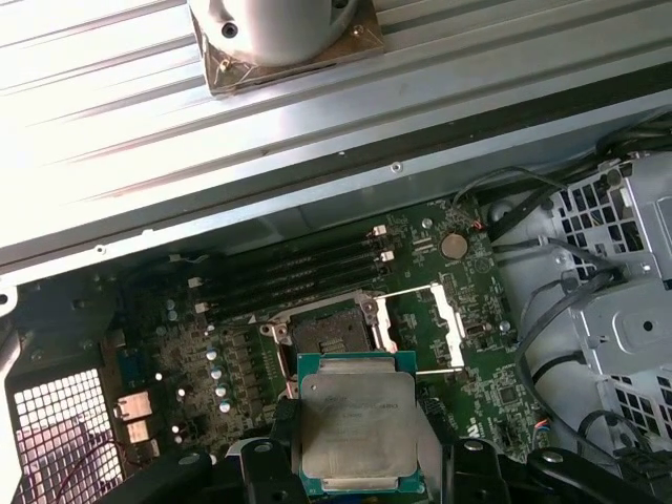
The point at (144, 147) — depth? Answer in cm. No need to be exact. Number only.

37

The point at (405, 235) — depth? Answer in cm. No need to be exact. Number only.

33

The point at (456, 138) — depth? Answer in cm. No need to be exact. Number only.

19

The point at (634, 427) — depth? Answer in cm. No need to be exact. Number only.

31

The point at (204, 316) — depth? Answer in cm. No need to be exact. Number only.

32

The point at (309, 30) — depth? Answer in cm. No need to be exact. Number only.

33

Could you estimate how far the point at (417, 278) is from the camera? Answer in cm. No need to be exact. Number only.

33

